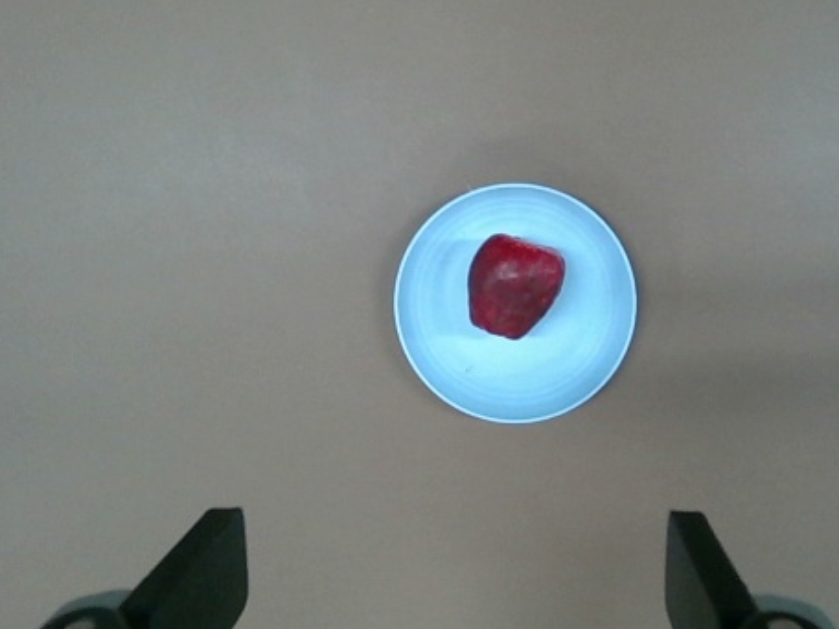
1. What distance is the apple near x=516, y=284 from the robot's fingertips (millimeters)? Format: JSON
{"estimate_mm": 382}
